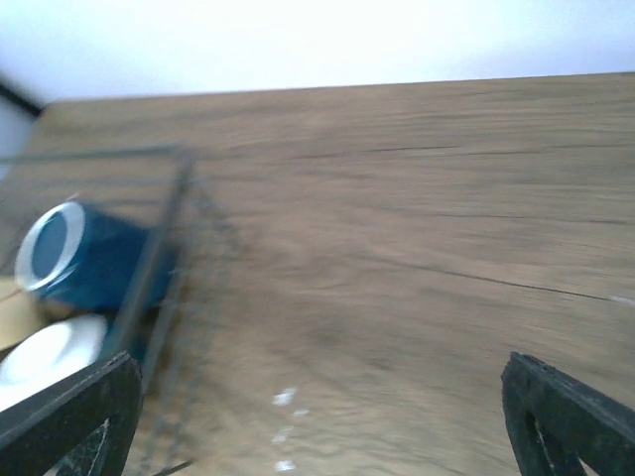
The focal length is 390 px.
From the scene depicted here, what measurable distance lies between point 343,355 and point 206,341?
5.01 inches

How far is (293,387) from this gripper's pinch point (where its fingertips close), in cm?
20.8

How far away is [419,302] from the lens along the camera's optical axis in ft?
0.894

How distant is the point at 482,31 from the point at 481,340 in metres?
0.221

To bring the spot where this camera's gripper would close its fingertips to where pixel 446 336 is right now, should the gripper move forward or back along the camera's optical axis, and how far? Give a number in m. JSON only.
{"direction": "forward", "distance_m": 0.161}

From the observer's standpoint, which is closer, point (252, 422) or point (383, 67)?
point (252, 422)

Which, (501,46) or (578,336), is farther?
(501,46)

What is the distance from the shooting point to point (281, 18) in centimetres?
33.0

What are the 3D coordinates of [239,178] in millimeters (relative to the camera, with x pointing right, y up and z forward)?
(-78, 61, 396)

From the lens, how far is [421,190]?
0.305m

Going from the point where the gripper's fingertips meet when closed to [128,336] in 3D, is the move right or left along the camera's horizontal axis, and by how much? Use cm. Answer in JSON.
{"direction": "left", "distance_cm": 11.1}

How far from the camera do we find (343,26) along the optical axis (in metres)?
0.318

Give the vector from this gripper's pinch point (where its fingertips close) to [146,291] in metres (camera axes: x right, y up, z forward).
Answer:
(-0.103, 0.003, 0.136)

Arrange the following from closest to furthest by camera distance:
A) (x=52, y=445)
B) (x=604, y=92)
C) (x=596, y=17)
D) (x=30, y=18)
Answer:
(x=52, y=445) → (x=596, y=17) → (x=604, y=92) → (x=30, y=18)

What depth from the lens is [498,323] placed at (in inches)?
9.70

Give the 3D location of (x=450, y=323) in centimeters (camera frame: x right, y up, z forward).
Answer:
(9.1, -5.8, 25.9)

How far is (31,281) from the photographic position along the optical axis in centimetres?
29.7

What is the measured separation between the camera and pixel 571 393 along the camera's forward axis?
0.070 m

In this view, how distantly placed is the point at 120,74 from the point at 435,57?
407 millimetres

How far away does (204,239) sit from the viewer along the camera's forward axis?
1.258 feet

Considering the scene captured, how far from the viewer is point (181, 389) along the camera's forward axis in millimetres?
328

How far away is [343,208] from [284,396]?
15.6 cm

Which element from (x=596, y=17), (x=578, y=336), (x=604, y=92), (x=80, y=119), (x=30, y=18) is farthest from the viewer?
(x=80, y=119)

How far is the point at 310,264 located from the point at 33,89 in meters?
0.631

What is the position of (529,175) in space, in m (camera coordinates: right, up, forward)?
(0.153, 0.045, 0.274)

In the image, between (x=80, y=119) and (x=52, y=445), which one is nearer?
(x=52, y=445)

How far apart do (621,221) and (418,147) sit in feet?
0.489
